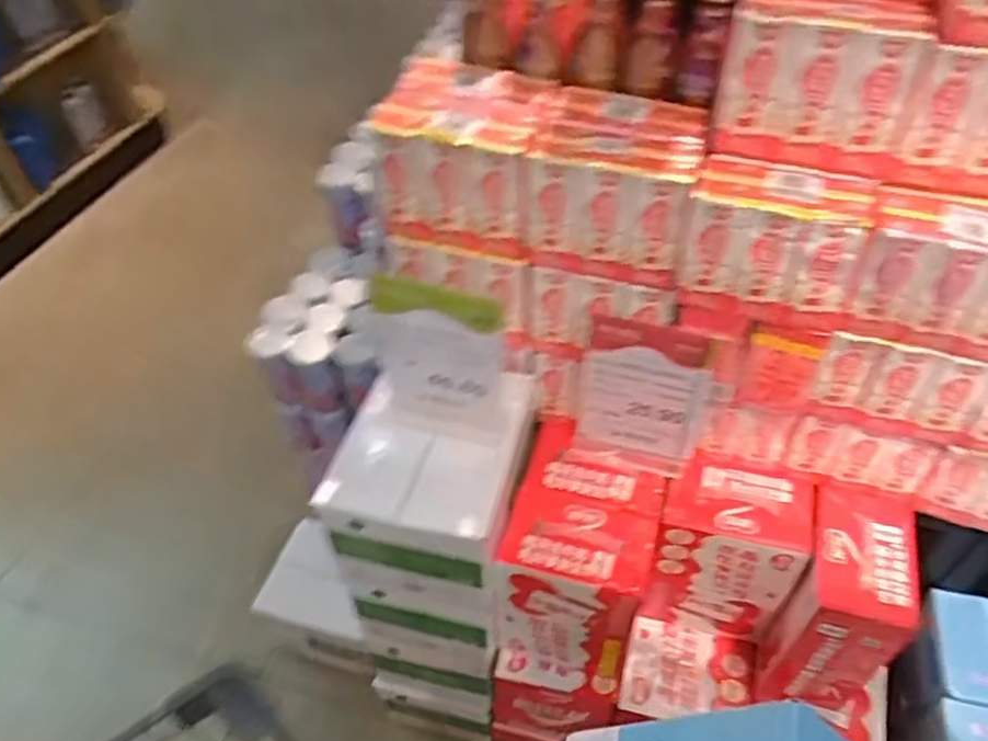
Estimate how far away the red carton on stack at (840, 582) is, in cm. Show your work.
Endpoints: (890, 495), (812, 704)
True span ≈ 30.3 cm
Span in pixels = sqrt((890 - 812)^2 + (704 - 495)^2) = 223 px
Focal length ≈ 740 px
Depth = focal length * true span / span in pixels = 740 * 30.3 / 223 = 100.5 cm
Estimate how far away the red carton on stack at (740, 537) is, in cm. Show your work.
Endpoints: (753, 467), (720, 631)
True span ≈ 23.7 cm
Span in pixels = sqrt((753 - 720)^2 + (631 - 467)^2) = 167 px
Depth = focal length * true span / span in pixels = 740 * 23.7 / 167 = 105.0 cm
